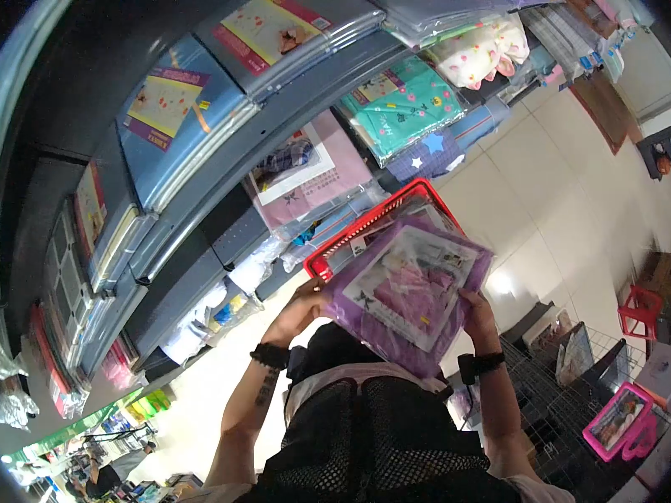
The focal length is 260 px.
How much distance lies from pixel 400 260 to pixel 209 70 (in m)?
0.539

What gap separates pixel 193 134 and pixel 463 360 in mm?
637

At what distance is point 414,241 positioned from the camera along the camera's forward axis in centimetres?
61.1

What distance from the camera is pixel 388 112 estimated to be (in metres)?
0.561

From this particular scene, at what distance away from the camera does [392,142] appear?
1.882ft

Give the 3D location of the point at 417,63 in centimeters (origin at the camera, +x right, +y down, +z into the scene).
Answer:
(23.0, -53.1, 55.8)

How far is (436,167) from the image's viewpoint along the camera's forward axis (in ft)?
2.783

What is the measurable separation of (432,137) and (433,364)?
726 mm

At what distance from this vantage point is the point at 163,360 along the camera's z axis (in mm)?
1185

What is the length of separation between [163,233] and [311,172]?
1.237ft

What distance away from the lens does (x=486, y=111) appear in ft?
3.149

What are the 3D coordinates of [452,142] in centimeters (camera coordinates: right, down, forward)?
(43.6, -40.8, 83.2)

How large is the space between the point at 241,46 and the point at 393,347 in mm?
581

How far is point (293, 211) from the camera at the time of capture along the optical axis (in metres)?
0.629

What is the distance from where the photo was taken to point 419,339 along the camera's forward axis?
17.81 inches

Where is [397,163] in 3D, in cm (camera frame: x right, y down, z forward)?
(22.2, -31.5, 87.1)

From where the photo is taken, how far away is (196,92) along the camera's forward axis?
0.968 ft
